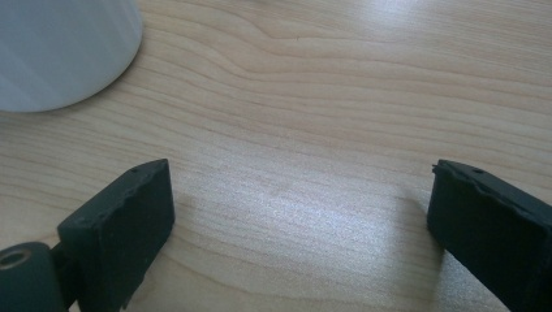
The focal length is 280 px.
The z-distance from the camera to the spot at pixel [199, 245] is 9.6cm.
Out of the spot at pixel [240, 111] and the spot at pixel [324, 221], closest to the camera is the spot at pixel [324, 221].
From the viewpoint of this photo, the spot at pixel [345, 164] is 11.0cm away.
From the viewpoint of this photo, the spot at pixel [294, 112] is 12.1cm away.
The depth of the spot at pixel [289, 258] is 9.4cm.
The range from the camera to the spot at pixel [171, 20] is 14.8cm.
